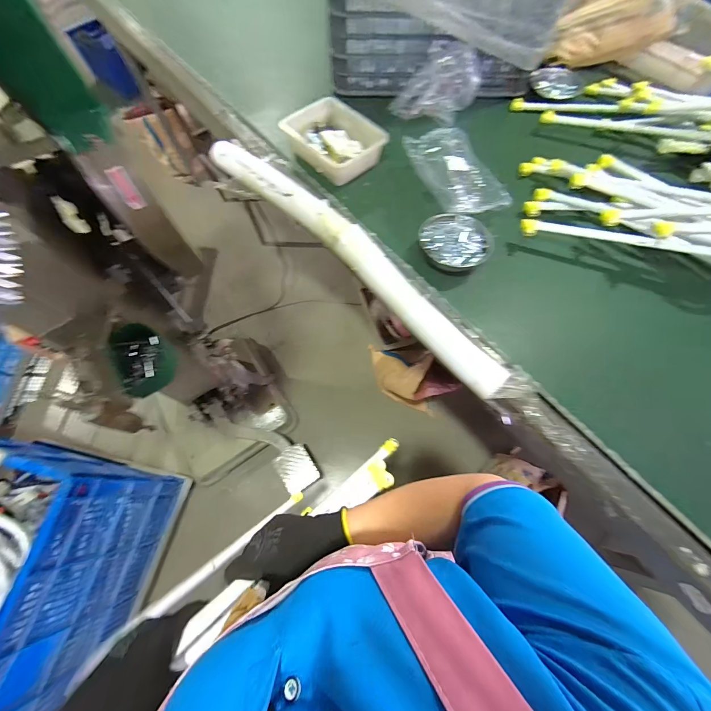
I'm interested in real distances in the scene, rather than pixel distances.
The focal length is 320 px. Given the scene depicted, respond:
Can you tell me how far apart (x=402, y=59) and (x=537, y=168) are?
498 mm

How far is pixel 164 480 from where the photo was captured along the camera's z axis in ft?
3.758

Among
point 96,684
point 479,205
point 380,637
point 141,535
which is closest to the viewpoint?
point 380,637

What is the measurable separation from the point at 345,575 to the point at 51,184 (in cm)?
89.1

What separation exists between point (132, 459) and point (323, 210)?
141.0 centimetres

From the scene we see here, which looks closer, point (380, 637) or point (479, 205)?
point (380, 637)

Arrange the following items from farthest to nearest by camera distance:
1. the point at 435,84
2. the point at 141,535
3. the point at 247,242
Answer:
the point at 247,242
the point at 141,535
the point at 435,84

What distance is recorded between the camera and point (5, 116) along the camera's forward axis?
526mm

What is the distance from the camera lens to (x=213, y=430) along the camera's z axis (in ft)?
4.206

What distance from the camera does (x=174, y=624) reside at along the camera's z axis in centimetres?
30.8

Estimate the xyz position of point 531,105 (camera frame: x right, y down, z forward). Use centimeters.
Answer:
(50.4, -71.8, 91.1)

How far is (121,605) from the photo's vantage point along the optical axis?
1.058 metres

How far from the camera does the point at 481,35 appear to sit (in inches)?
32.59

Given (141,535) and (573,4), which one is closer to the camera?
(573,4)

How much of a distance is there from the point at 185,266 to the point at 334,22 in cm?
72.9

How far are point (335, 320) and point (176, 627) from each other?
1.391 metres

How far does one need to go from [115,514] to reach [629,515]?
134.3cm

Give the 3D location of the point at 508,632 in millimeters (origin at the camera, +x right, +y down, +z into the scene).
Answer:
(87, 157, 180)

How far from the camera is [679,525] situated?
53.3cm

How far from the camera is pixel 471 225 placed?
0.712 m

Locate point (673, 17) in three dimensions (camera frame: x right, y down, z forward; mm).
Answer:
(910, -967, 909)

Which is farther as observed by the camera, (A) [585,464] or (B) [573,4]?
(B) [573,4]

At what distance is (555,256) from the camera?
744 millimetres
